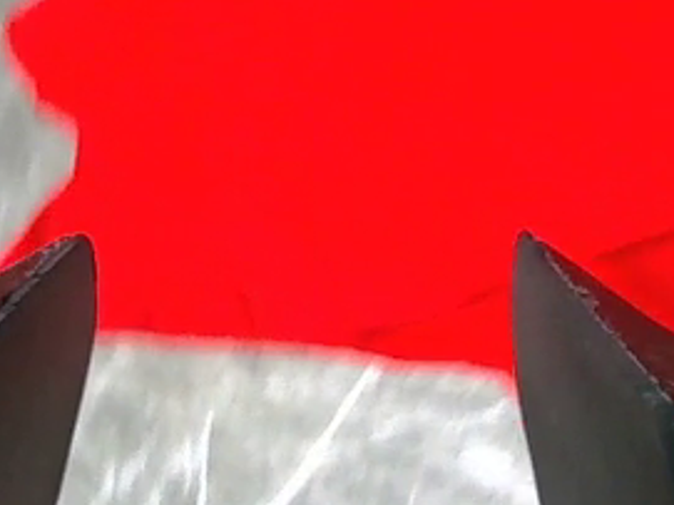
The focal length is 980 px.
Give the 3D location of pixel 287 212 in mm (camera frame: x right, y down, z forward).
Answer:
(-15, -12, 286)

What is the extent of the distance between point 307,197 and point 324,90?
0.031m

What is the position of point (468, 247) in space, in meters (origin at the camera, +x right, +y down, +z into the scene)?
(0.036, -0.002, 0.273)

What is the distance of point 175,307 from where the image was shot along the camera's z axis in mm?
296

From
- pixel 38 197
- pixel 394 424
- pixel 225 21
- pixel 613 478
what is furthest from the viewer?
pixel 38 197

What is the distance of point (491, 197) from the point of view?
0.885ft

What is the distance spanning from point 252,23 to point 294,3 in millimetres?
14

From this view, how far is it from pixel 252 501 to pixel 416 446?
7.1 centimetres

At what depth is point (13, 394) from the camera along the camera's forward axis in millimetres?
113

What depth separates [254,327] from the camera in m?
0.295

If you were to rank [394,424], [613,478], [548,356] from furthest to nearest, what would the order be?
[394,424]
[548,356]
[613,478]

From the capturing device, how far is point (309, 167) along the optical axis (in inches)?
11.18

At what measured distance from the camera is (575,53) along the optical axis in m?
0.253

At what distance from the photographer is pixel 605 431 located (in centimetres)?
9.7

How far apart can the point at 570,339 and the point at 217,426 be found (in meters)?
0.262

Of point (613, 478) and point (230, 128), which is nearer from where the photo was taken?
point (613, 478)

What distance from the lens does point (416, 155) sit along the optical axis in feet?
0.903

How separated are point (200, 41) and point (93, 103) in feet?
0.128

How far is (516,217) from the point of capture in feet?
0.879

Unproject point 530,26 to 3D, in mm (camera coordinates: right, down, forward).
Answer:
(52, -61, 257)

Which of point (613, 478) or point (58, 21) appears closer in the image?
point (613, 478)

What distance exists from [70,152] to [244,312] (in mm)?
116

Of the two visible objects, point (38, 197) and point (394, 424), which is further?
point (38, 197)
